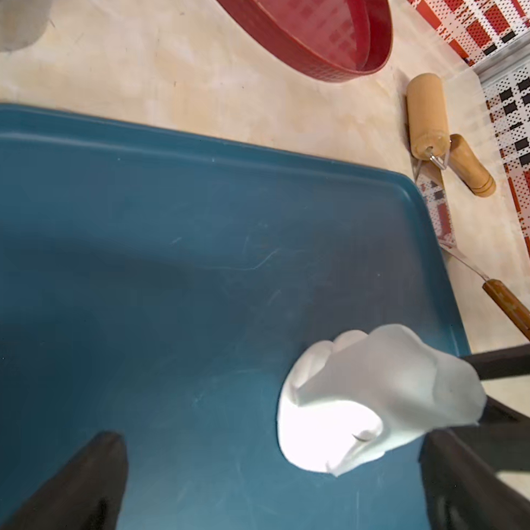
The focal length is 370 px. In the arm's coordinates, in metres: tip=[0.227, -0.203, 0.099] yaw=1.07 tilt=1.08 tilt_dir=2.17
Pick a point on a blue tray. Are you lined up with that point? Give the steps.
Blue tray: pixel (135, 266)
Where the gripper would land if lowered straight down: (145, 442)
Error right in the picture ≈ -0.016 m
Error up in the picture ≈ 0.069 m
Picture right, in the arm's axes = (cos(yaw), sin(yaw)) = (cos(1.07), sin(1.07)) = (0.480, 0.877)
Picture up, in the arm's axes = (-sin(yaw), cos(yaw)) = (-0.877, 0.480)
Move = error right · picture right + error up · picture up = -0.016 · (0.480, 0.877) + 0.069 · (-0.877, 0.480) = (-0.068, 0.019) m
Goal = tip + move = (0.227, -0.203) + (-0.068, 0.019) = (0.159, -0.184) m
Length of the move = √((-0.068)² + 0.019²) = 0.071 m
Lined up (within 0.02 m)? 0.071 ≥ 0.02, so no
